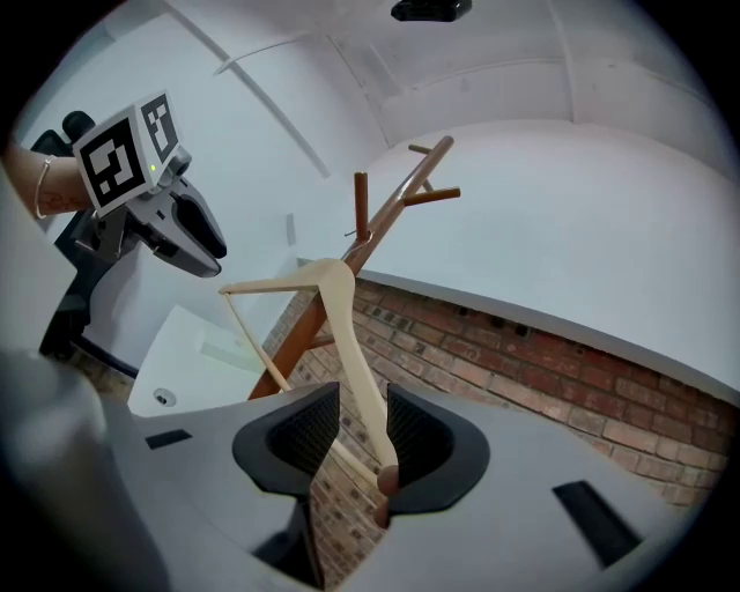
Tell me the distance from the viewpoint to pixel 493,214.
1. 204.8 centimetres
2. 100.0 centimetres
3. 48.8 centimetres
3
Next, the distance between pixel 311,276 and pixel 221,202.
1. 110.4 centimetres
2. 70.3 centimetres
1
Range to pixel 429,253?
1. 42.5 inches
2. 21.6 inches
2
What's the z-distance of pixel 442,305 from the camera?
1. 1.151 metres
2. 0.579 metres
2
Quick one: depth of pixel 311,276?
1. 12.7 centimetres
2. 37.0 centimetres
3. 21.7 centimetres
3
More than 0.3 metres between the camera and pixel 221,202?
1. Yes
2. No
1
